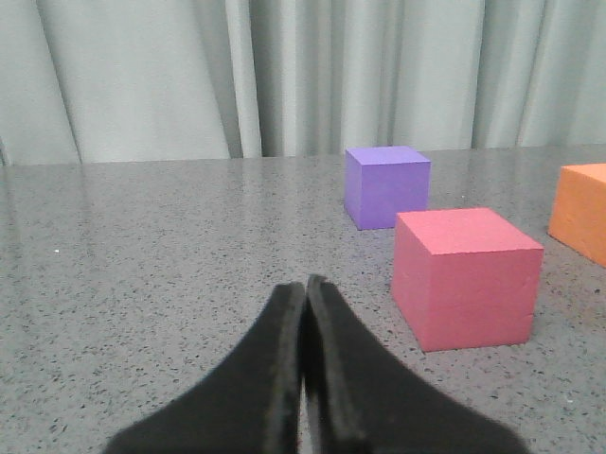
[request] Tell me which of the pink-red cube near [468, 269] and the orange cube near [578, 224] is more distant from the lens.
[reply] the orange cube
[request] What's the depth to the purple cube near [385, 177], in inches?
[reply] 15.5 inches
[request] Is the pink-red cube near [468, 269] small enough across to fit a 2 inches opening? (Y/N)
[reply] N
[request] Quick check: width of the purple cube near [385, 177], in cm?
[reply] 7.7 centimeters
